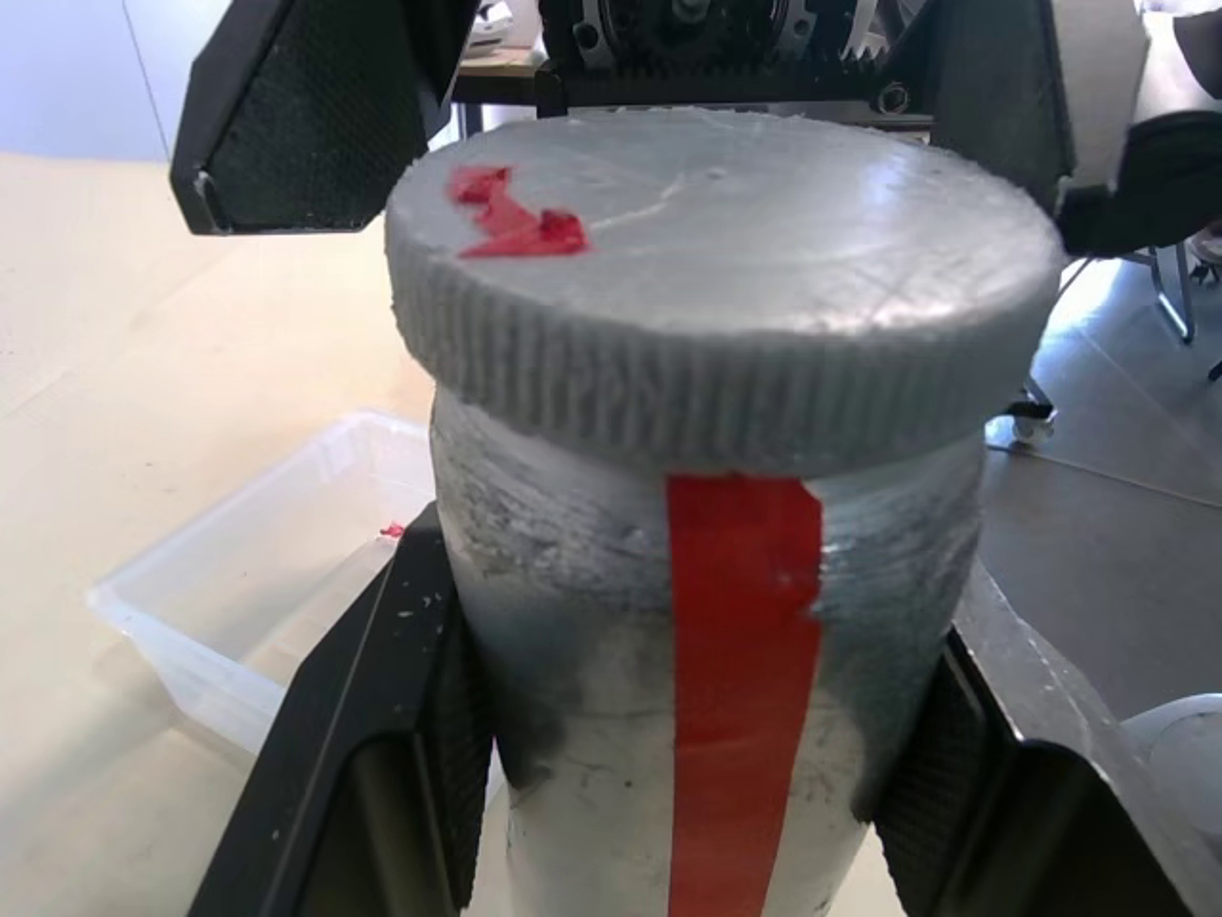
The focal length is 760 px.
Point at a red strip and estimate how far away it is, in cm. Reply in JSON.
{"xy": [718, 849], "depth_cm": 6.7}
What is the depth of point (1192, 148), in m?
0.248
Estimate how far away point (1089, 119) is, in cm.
6.2
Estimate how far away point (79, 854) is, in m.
0.181
